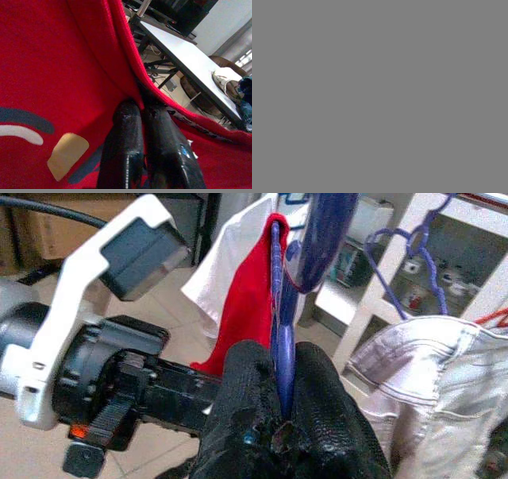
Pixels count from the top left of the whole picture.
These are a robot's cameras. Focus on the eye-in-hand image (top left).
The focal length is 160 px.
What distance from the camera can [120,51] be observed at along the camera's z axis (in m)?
0.072

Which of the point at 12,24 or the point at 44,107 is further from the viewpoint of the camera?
the point at 44,107

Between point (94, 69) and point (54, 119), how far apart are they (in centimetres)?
4.8

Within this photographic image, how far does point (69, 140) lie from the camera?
0.396ft

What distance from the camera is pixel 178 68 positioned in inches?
23.54

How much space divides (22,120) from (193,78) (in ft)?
1.806

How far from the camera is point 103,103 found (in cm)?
9.7

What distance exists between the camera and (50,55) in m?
0.079

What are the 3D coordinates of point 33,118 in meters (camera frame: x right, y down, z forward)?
(-0.062, 0.014, 0.105)

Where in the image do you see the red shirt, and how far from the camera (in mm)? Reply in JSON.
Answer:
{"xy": [51, 70], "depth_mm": 85}

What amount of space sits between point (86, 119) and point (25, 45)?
5.6 centimetres

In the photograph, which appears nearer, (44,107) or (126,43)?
(126,43)

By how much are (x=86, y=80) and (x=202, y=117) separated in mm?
70

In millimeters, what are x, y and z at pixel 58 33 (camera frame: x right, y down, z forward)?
(-32, -29, 73)

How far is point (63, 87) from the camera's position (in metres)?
0.092

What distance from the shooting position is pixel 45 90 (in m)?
0.092

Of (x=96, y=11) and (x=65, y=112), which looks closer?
(x=96, y=11)

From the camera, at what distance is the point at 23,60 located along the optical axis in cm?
7.9
